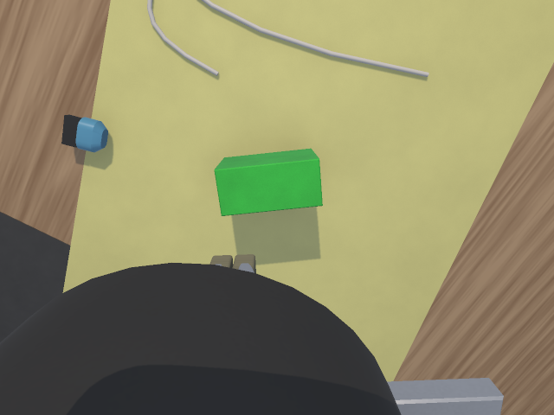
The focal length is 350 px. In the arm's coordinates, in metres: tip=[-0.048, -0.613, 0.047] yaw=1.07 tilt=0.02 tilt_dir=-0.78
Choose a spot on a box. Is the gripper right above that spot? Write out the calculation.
Box: at (268, 181)
Going straight down, the gripper lands at: (250, 197)
Offset right in the picture ≈ 0.013 m
Offset up in the picture ≈ 0.011 m
Picture right, in the arm's axes = (cos(yaw), sin(yaw)) = (cos(1.07), sin(1.07)) = (0.480, 0.877)
Picture up, in the arm's axes = (-sin(yaw), cos(yaw)) = (-0.877, 0.480)
Move = offset right * picture right + offset up * picture up = 0.013 * (0.480, 0.877) + 0.011 * (-0.877, 0.480) = (-0.003, 0.017) m
New position = tip + move = (-0.048, -0.613) + (-0.003, 0.017) = (-0.051, -0.596) m
Length of the move = sqrt((-0.003)^2 + 0.017^2) = 0.017 m
Lined up (within 0.02 m)? 0.017 < 0.02, so yes
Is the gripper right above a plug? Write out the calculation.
Plug: at (84, 133)
Going straight down, the gripper lands at: (250, 197)
Offset right in the picture ≈ -0.132 m
Offset up in the picture ≈ 0.046 m
Picture right, in the arm's axes = (cos(yaw), sin(yaw)) = (cos(1.07), sin(1.07)) = (0.480, 0.877)
Picture up, in the arm's axes = (-sin(yaw), cos(yaw)) = (-0.877, 0.480)
Move = offset right * picture right + offset up * picture up = -0.132 * (0.480, 0.877) + 0.046 * (-0.877, 0.480) = (-0.104, -0.094) m
New position = tip + move = (-0.048, -0.613) + (-0.104, -0.094) = (-0.152, -0.707) m
Length of the move = sqrt((-0.104)^2 + (-0.094)^2) = 0.140 m
Lined up (within 0.02 m)? 0.140 >= 0.02, so no
